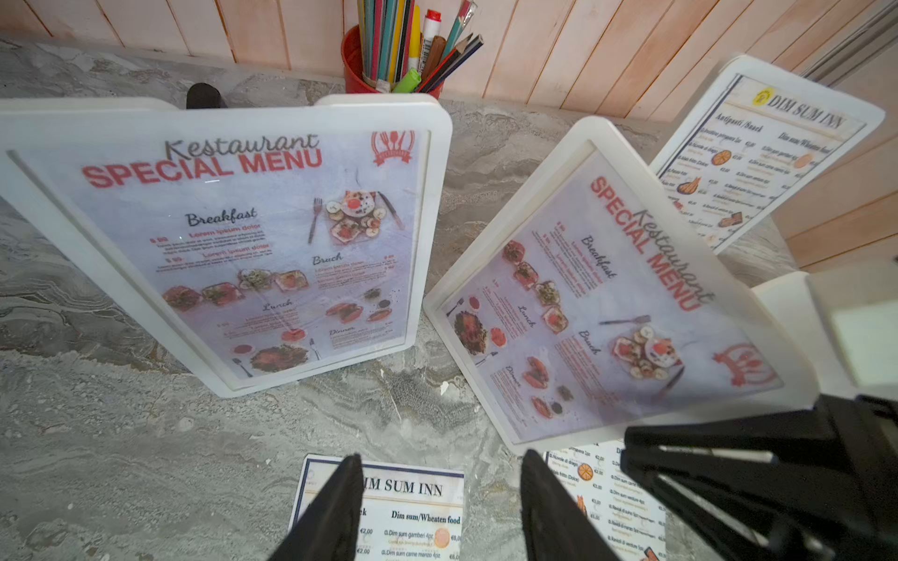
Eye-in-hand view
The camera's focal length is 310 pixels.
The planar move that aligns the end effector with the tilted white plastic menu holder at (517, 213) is 48 millimetres right and 37 millimetres up.
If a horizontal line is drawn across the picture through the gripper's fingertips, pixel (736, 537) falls below it.
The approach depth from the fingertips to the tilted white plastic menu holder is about 132 millimetres.
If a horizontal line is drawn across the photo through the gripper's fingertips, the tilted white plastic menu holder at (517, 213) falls above it.
